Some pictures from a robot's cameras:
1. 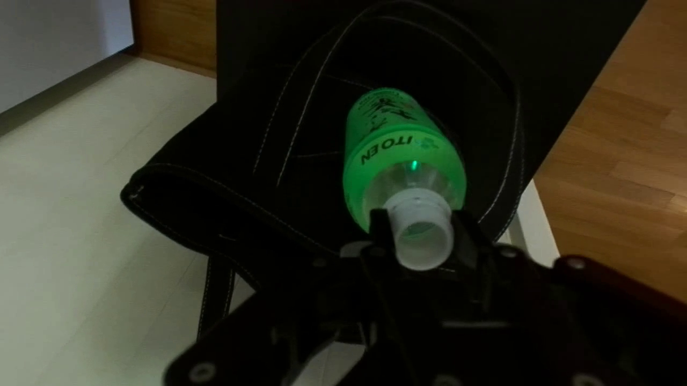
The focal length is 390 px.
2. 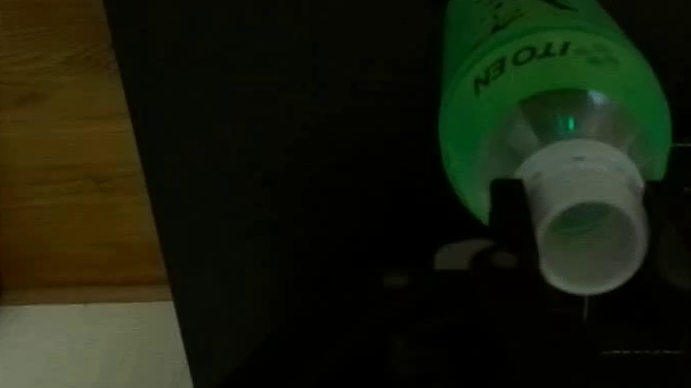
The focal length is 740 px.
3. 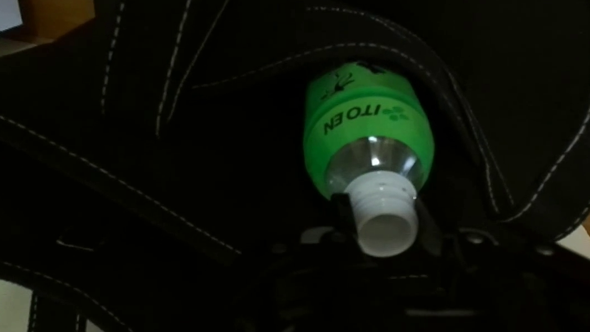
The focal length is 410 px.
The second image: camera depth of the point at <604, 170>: 165 mm.
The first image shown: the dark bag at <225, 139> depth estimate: 437 mm.
